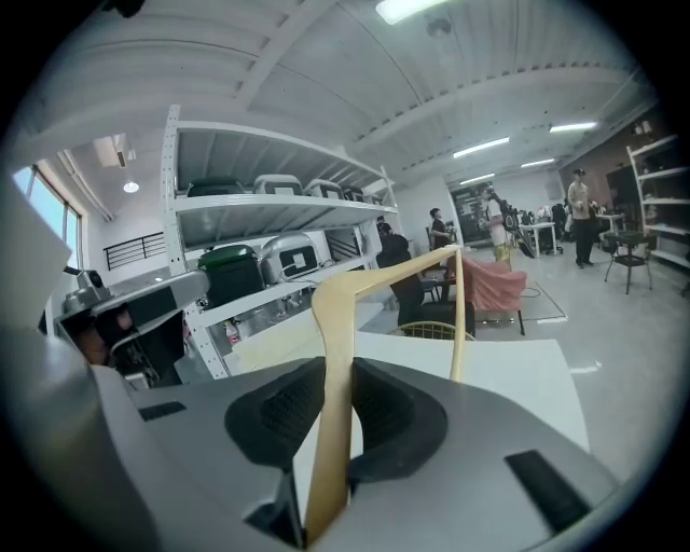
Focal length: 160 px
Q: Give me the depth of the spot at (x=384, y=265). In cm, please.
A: The depth is 117.6 centimetres.
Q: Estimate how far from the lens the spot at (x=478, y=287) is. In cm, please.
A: 120.2 centimetres from the camera.
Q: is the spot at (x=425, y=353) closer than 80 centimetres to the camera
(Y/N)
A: Y
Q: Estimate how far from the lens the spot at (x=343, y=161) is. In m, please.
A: I'd estimate 1.161 metres.
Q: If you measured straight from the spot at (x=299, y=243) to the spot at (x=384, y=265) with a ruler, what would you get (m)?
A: Approximately 0.626 metres.
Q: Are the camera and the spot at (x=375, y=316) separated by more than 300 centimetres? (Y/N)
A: N
